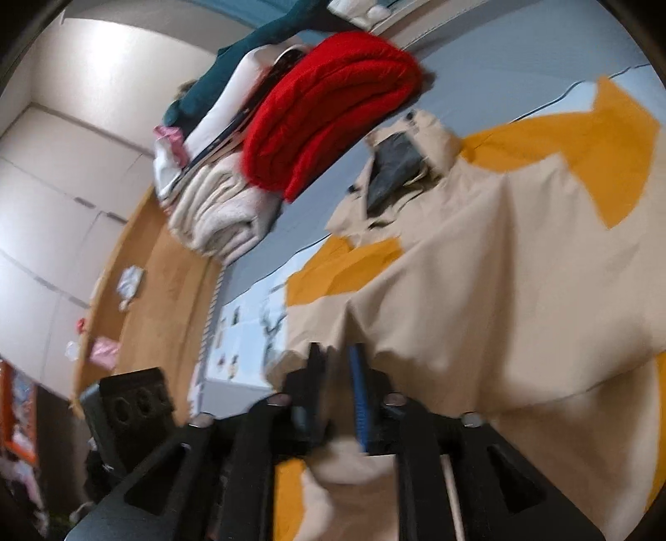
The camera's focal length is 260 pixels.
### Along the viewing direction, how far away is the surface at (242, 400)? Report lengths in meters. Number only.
0.543

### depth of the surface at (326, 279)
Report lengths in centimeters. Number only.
37.0

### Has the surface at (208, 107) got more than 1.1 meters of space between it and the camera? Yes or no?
No

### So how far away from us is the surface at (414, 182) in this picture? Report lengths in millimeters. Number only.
320

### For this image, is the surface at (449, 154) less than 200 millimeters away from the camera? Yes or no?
No

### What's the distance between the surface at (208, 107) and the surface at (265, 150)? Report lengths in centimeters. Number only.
36.1

